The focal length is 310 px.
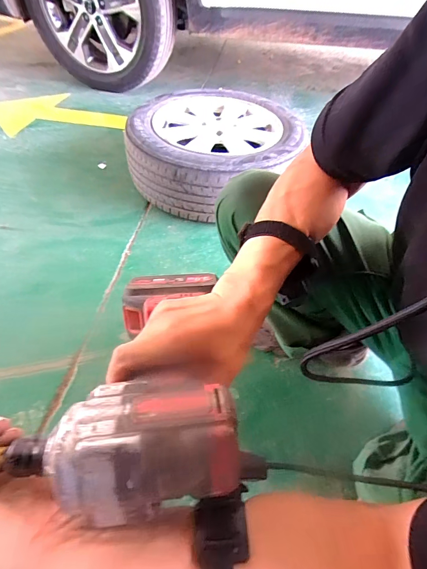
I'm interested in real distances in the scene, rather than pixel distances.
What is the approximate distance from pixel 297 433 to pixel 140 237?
0.644 meters

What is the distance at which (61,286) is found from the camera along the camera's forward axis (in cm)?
79.9

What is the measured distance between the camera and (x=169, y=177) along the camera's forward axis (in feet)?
2.831

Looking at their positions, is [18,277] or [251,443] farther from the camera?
[18,277]

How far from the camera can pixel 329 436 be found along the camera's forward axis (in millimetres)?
597

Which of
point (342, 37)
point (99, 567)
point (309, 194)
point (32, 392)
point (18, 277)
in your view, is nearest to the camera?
point (99, 567)

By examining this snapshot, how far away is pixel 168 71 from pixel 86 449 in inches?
80.05

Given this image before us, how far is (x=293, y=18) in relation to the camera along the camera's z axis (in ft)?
4.403

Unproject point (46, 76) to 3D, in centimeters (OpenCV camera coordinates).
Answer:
(-85.6, -107.6, 163.4)

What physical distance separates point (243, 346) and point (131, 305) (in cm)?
15.9

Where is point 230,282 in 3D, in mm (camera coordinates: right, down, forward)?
(17, -2, 306)

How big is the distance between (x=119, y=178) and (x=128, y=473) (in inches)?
44.03

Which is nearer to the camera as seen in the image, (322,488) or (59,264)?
(322,488)

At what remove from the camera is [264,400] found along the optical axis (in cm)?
62.5

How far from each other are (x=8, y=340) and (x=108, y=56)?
159.7 cm

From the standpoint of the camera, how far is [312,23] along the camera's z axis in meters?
1.338

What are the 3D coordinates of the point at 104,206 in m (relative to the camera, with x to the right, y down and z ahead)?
(-0.347, -0.250, 1.010)

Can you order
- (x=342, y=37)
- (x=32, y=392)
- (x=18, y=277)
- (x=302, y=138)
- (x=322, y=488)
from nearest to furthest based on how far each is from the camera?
(x=322, y=488) → (x=32, y=392) → (x=18, y=277) → (x=302, y=138) → (x=342, y=37)

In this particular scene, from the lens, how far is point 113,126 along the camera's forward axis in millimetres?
1371

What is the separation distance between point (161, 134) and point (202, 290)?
76.1 cm

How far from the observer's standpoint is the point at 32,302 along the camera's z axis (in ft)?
2.500

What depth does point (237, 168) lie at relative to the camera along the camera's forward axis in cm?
82.9

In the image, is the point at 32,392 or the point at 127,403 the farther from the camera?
the point at 32,392
